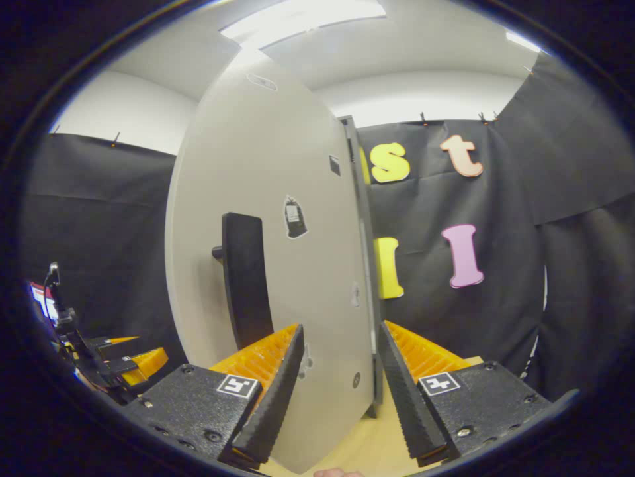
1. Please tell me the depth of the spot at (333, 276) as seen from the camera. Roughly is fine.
The camera is 30 cm from the spot at (333, 276).
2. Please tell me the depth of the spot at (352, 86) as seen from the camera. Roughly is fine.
The camera is 126 cm from the spot at (352, 86).
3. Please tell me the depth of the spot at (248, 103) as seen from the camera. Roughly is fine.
The camera is 21 cm from the spot at (248, 103).
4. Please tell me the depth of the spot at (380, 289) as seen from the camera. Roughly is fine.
The camera is 40 cm from the spot at (380, 289).
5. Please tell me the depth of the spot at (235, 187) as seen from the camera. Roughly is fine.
The camera is 18 cm from the spot at (235, 187).
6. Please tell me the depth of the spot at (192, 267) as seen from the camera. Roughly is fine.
The camera is 14 cm from the spot at (192, 267).
